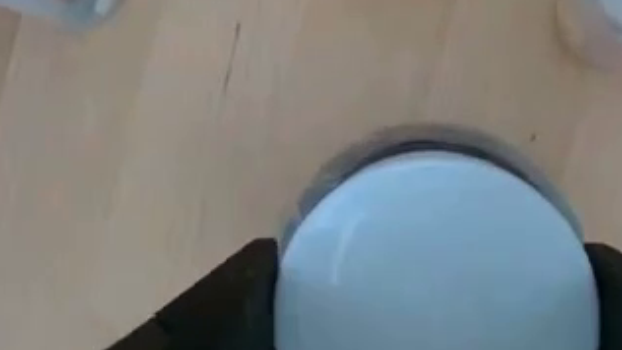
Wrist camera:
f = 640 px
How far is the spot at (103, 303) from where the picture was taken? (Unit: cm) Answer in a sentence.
The distance between the lens and the spot at (103, 303) is 22.6 cm.
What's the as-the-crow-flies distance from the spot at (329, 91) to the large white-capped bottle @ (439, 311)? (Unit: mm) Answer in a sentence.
The spot at (329, 91) and the large white-capped bottle @ (439, 311) sit about 134 mm from each other.
